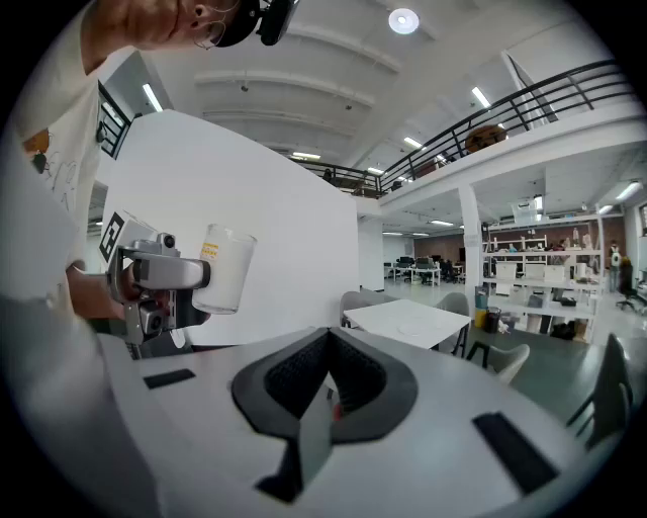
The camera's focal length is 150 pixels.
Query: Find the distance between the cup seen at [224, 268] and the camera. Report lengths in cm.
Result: 12.6 cm.
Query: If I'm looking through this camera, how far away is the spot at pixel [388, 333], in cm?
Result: 80.3 cm.
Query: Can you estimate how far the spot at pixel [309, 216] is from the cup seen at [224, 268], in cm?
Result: 186.6 cm.
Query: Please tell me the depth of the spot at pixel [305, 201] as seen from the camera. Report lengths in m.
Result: 1.913 m.
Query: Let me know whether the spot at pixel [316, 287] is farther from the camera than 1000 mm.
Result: Yes.
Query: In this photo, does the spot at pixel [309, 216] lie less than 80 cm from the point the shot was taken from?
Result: No.
